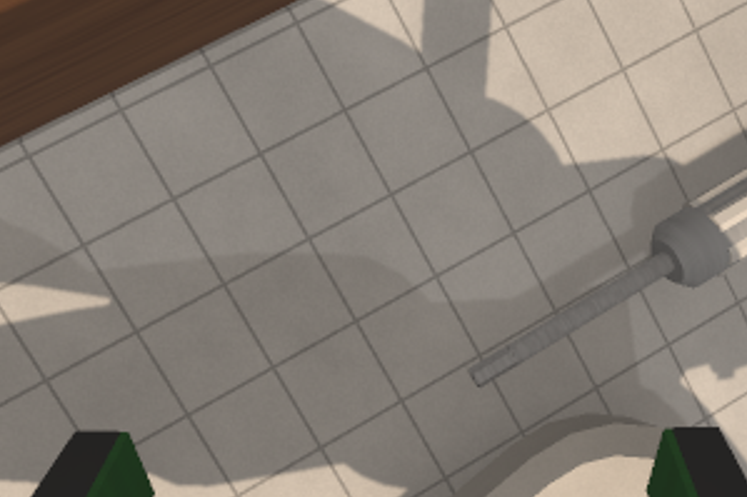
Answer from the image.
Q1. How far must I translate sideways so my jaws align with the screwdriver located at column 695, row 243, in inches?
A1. right 2.5 inches

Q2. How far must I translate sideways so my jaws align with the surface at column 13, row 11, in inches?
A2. left 9.2 inches

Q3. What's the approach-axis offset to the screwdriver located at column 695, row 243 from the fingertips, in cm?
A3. 3.5 centimeters

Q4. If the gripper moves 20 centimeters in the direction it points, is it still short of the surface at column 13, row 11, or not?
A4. yes

